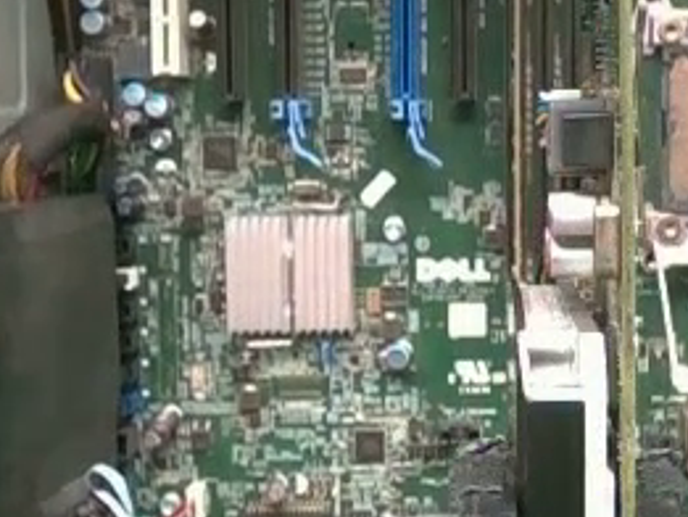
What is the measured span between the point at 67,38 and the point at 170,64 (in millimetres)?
37

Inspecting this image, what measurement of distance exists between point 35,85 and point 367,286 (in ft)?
0.43

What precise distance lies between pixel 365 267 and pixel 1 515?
0.14m

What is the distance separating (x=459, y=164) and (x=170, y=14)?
11.1 centimetres

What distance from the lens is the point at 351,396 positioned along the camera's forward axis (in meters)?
0.38

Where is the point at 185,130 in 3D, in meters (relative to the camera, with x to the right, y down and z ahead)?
(-0.054, -0.045, 0.376)

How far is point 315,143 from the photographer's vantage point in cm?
37.1

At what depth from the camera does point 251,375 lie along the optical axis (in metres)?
0.38

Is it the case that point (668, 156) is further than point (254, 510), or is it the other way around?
point (254, 510)

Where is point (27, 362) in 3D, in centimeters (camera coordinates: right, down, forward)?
(-8.3, 2.7, 29.6)

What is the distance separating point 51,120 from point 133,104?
5.6 centimetres

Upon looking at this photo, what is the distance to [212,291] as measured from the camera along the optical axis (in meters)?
0.38

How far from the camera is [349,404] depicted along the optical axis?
1.250 ft

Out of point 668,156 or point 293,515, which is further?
point 293,515

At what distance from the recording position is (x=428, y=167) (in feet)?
1.20

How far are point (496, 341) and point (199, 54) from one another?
146 mm

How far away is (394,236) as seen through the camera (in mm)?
369

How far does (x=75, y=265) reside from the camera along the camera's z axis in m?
0.33

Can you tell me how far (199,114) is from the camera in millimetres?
375

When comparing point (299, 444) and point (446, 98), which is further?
point (299, 444)

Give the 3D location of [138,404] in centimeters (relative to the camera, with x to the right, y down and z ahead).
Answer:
(-7.1, 5.1, 39.0)
